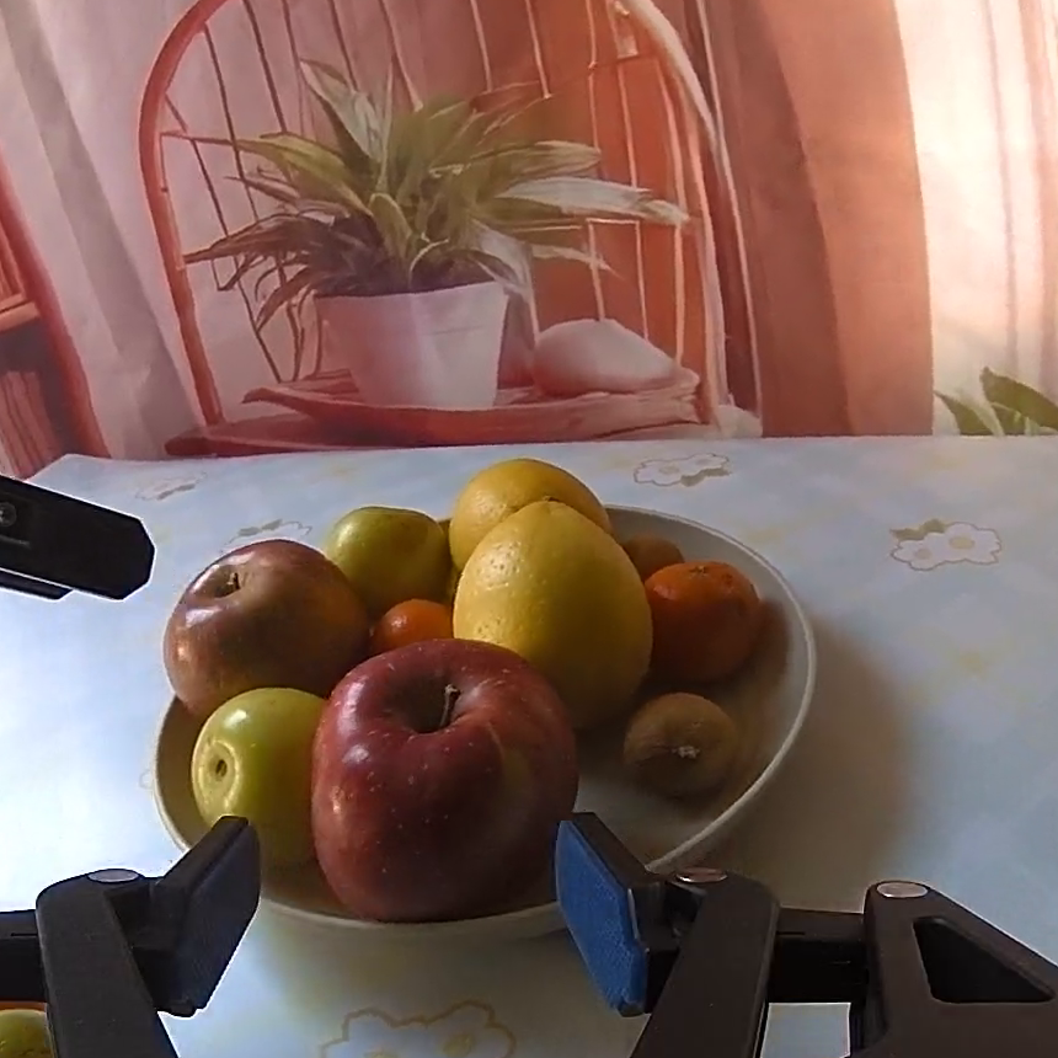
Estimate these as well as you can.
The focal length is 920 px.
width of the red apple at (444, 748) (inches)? about 2.3 inches
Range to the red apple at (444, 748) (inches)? about 7.5 inches
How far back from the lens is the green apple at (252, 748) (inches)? about 9.3 inches
